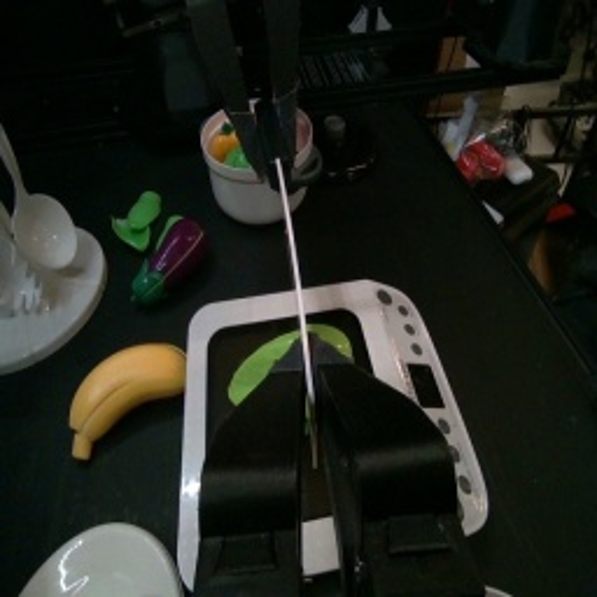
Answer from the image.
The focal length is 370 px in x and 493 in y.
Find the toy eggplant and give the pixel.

169,253

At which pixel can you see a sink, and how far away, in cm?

Can't see any sink

